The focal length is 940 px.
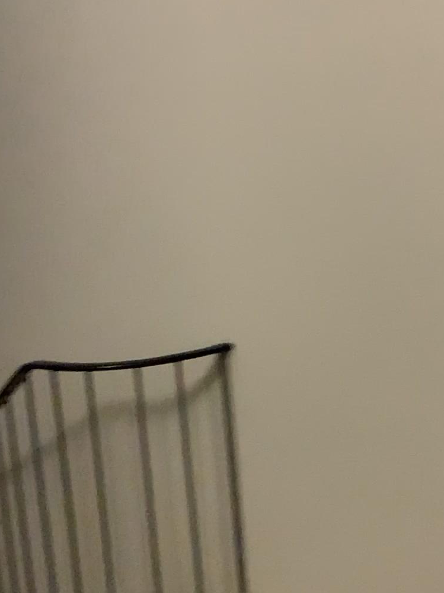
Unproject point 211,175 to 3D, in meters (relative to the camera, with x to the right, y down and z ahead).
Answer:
(-0.03, -0.34, 2.62)

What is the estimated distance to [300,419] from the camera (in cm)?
253

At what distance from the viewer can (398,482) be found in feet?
7.59

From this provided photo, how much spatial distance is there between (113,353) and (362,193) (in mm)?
1187

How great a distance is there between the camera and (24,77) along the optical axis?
322 cm

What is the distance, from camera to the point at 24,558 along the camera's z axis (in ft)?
12.0

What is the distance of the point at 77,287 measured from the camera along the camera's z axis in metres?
3.19

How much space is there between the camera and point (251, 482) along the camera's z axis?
272 cm

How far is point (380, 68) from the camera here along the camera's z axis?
2.14 metres

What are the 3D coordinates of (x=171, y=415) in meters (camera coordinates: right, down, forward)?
(-0.16, 0.37, 2.99)

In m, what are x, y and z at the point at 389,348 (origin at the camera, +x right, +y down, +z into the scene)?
(0.40, 0.13, 2.27)

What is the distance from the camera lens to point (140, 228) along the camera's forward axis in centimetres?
289

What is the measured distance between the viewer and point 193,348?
9.12 feet
